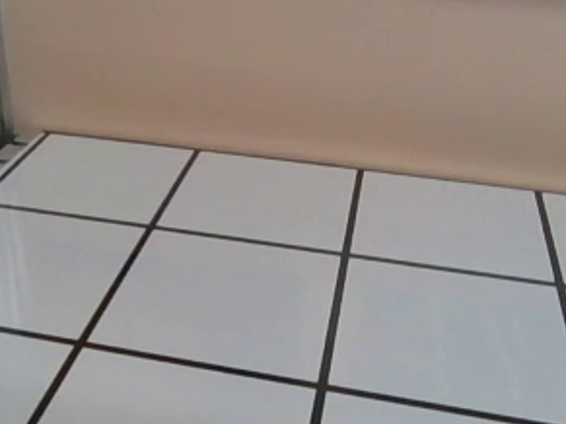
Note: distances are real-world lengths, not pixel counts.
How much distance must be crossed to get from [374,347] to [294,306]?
0.138 feet

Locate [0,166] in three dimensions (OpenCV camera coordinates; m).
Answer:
(-0.175, -0.029, 0.466)

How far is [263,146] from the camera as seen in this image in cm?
52.2

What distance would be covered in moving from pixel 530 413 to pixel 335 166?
25.7 cm

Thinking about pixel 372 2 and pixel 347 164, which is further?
pixel 347 164

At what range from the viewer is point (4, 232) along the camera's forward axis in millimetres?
380

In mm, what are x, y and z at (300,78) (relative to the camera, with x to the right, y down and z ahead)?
(10, -82, 497)

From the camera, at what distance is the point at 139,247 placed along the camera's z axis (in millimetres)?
377

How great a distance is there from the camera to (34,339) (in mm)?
308

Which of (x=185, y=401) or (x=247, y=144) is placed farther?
(x=247, y=144)

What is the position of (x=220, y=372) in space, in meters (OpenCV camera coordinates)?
(-0.025, 0.063, 0.299)

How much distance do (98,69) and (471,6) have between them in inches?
9.25

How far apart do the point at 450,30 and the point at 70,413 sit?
0.317 m

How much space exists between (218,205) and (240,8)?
0.441ft

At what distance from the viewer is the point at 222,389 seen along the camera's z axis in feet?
0.954

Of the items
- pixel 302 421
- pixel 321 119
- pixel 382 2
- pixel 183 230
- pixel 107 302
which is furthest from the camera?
pixel 321 119

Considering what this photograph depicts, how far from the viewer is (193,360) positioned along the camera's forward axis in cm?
30.5

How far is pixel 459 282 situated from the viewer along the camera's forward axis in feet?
1.216

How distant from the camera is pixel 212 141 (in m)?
0.523

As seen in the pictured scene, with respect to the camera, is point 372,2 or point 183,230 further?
point 372,2

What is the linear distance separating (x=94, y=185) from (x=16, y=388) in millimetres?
173

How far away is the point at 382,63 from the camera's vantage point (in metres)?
0.484

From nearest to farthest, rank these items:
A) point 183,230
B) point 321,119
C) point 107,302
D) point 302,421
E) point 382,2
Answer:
point 302,421, point 107,302, point 183,230, point 382,2, point 321,119
